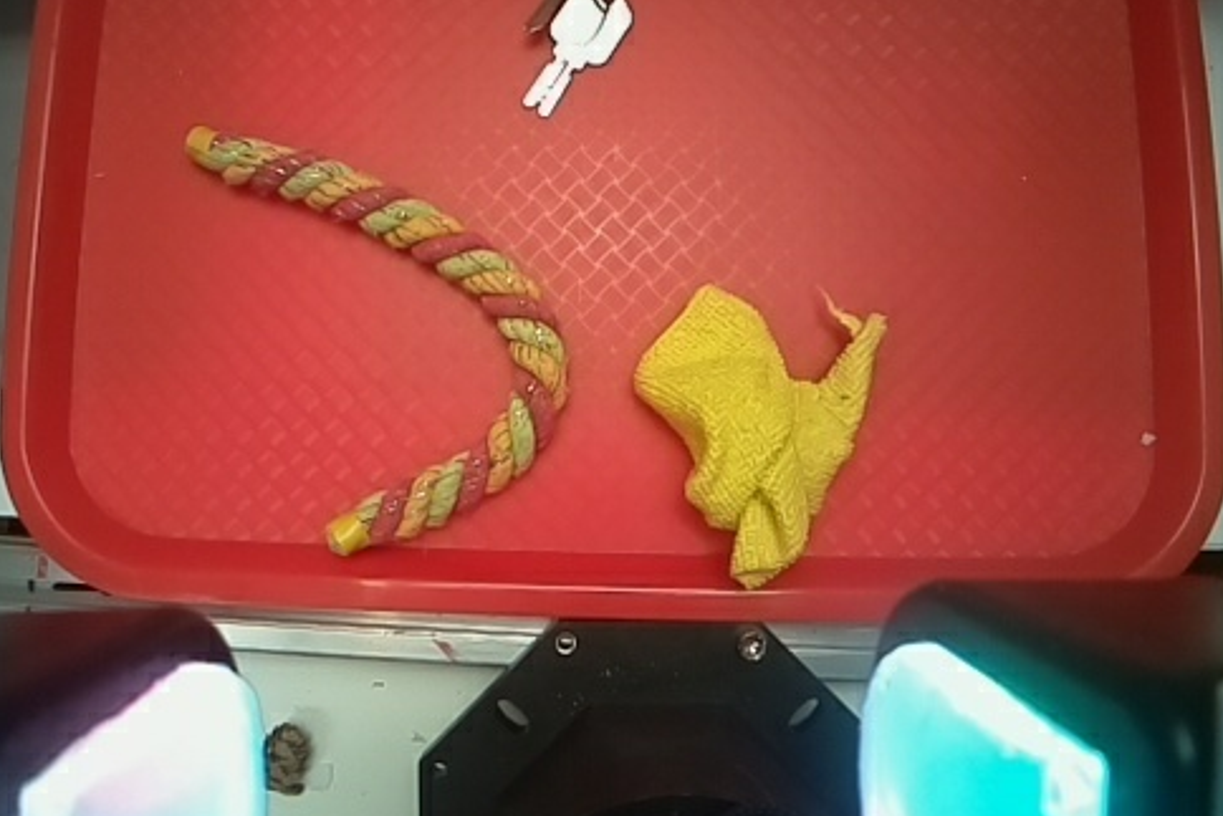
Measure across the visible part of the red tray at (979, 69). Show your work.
Real span ≈ 42.1 cm
Edge pixels: (24, 177), (1214, 194)
Apparent span = √((1214 - 24)² + (194 - 177)²) = 1190 px
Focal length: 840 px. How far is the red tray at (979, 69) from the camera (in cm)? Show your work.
Distance from the camera = focal length × real span / apparent span = 840 × 42.1 / 1190 = 29.7 cm
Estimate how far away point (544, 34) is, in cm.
29.8
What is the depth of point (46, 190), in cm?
28.8
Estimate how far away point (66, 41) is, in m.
0.29
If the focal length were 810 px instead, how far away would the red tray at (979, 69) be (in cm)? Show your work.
Distance from the camera = focal length × real span / apparent span = 810 × 42.1 / 1190 = 28.7 cm
